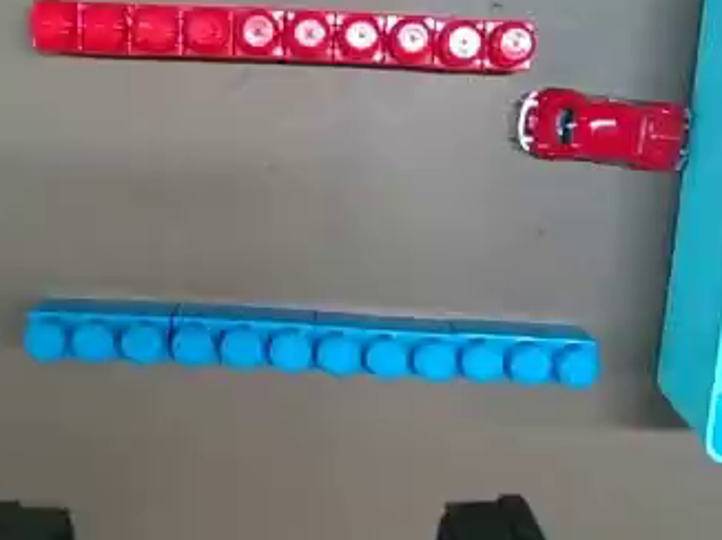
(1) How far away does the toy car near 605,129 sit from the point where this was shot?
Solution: Around 55.8 cm.
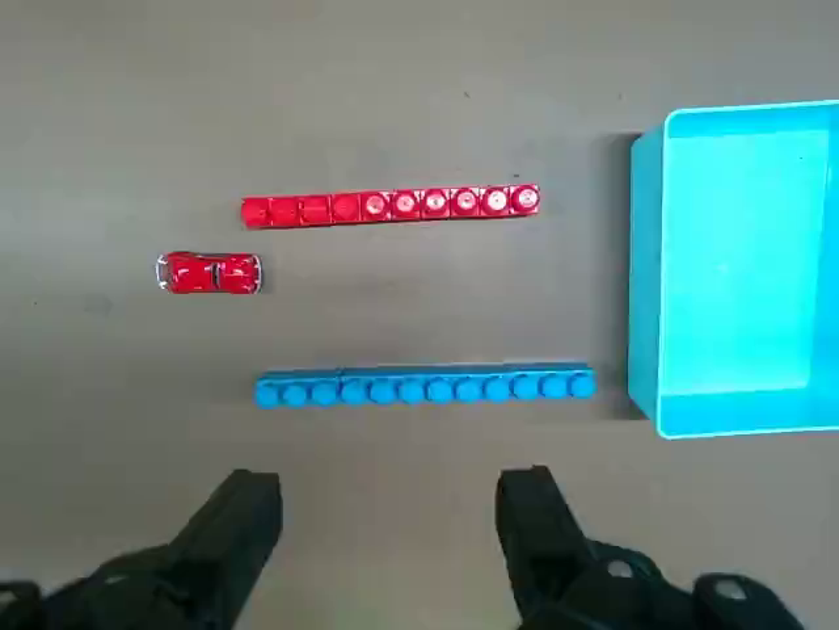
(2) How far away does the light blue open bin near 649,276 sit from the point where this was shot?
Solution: Around 54.1 cm.
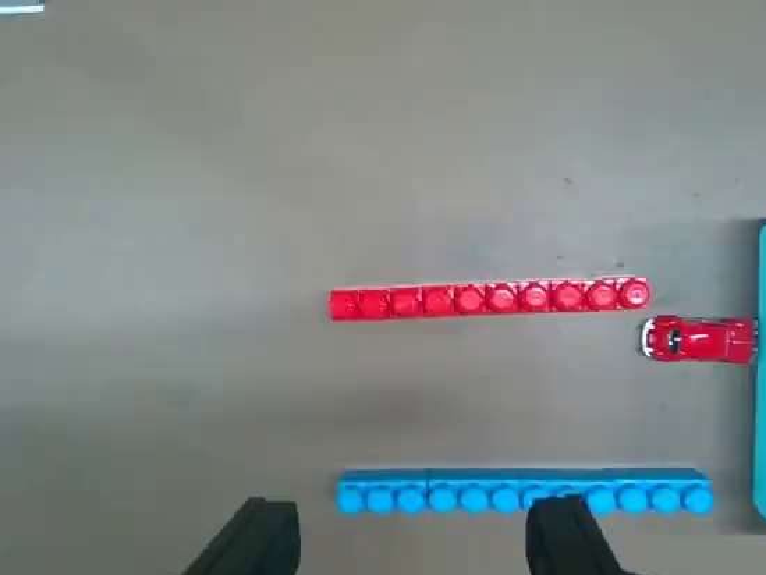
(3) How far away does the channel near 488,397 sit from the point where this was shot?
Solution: Around 57.7 cm.
